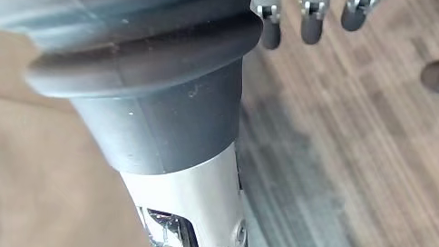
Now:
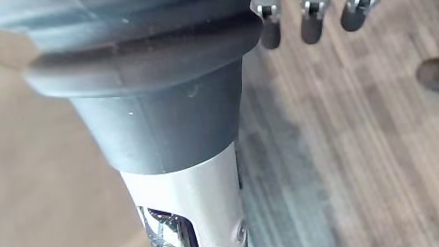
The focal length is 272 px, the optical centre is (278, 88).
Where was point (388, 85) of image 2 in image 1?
[394, 90]
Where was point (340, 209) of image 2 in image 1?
[355, 216]
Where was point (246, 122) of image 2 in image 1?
[257, 133]
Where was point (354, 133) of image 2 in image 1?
[363, 139]
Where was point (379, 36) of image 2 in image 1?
[381, 42]
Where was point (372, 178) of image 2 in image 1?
[384, 184]
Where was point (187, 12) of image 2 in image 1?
on the gripper
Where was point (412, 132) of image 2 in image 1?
[421, 135]
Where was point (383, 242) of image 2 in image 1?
out of view
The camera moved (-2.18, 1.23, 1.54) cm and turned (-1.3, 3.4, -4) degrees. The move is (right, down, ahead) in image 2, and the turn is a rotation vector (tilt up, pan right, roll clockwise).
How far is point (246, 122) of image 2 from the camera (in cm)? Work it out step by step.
Match in image 1: (257, 133)
Lens distortion: small
Corrected for the turn = (257, 133) rotated by (1.3, -3.4, 4) degrees = (238, 125)
Parallax in x = 238 - 246 = -8 px, too small to triangulate
Depth ≈ 65.1 cm
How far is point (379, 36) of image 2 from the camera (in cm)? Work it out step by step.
Match in image 1: (381, 42)
Lens distortion: small
Corrected for the turn = (381, 42) rotated by (1.3, -3.4, 4) degrees = (366, 43)
Parallax in x = 366 - 379 = -13 px
Pixels from centre = 366 - 278 = 88 px
Depth = (focal length × move right - pixels from centre × move ahead) / parallax = (272 × (-2.18) - 88 × 1.54) / (-13) = (-592.96 - 135.52) / (-13) = -728.48 / (-13) = 56.0 cm
